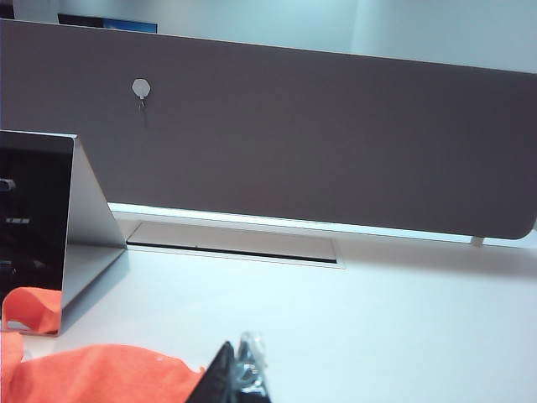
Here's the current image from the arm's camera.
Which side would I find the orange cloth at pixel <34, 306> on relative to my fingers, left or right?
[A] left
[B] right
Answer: [A]
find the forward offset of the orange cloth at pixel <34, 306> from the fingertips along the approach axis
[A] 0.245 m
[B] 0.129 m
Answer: [A]
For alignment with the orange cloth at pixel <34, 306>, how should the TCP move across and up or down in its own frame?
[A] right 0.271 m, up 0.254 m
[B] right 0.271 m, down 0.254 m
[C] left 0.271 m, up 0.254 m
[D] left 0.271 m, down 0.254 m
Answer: [D]
